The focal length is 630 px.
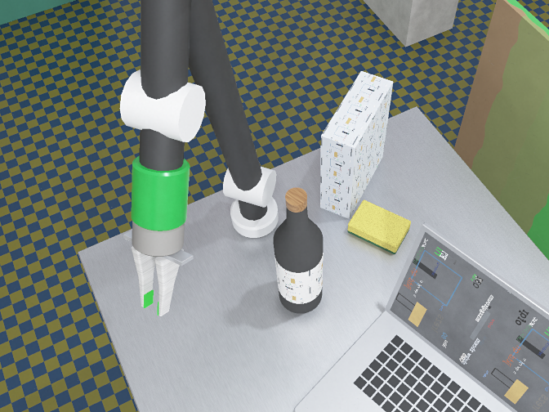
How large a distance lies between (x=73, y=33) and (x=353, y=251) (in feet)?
6.275

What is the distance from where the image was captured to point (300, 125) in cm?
228.2

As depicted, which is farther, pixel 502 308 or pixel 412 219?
pixel 412 219

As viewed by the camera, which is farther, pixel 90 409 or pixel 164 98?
pixel 90 409

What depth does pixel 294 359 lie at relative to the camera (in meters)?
1.048

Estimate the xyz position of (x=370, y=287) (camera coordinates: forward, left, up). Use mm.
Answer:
(1113, -169, -144)

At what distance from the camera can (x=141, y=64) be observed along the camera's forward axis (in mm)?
692

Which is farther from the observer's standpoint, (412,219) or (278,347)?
(412,219)

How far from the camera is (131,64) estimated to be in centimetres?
249.8

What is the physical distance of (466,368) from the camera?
3.265 feet

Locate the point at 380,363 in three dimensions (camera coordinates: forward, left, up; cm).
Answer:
(102.3, -17.2, -25.6)

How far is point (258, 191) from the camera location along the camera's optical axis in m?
1.072

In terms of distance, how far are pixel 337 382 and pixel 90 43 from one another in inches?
79.03

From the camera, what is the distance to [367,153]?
3.669 ft

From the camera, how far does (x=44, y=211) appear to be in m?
2.132

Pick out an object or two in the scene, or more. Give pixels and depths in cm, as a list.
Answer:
- box (354, 144): 102.1 cm
- sponge (379, 226): 114.7 cm
- bottle (298, 256): 93.3 cm

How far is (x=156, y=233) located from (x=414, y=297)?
45.0cm

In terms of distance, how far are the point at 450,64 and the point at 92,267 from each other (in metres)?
1.734
